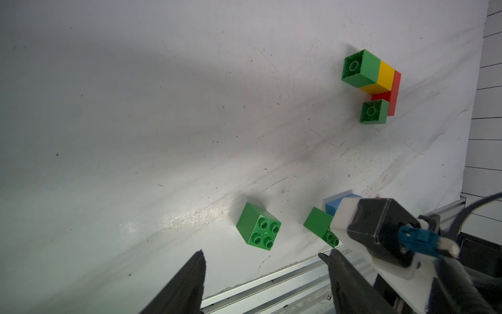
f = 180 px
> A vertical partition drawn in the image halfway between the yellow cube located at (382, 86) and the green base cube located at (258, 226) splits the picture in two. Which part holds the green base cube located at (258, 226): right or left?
Left.
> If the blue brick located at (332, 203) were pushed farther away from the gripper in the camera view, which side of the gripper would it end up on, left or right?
Right.
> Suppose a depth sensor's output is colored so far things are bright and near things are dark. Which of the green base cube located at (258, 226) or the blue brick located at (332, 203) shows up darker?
The green base cube.
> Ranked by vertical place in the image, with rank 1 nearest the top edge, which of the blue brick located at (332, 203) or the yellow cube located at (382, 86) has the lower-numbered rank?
The yellow cube.
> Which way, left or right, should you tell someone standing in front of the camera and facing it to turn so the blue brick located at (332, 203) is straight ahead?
Left.
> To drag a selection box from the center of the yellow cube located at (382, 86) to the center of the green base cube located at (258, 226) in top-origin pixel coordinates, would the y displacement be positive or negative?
Positive.
